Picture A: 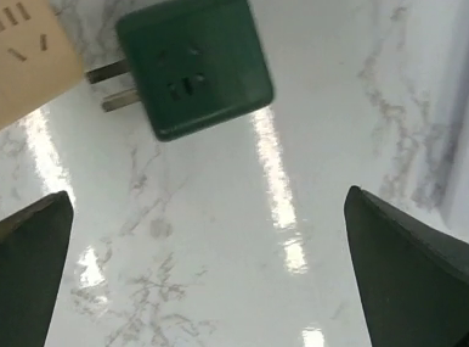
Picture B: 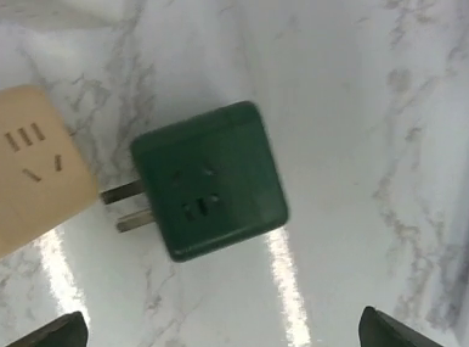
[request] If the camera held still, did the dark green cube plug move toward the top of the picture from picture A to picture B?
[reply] no
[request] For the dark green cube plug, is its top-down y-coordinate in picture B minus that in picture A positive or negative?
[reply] positive
